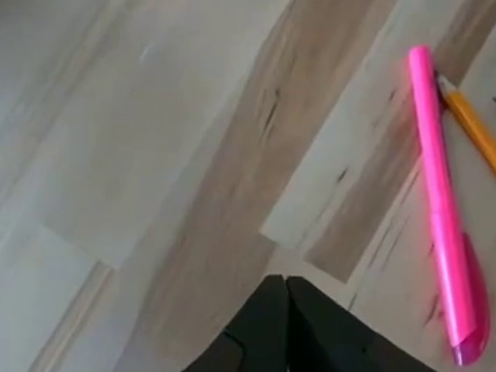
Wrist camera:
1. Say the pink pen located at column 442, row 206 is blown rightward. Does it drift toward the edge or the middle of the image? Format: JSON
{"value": "the edge"}
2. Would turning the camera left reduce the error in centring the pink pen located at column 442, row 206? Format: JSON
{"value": "no"}
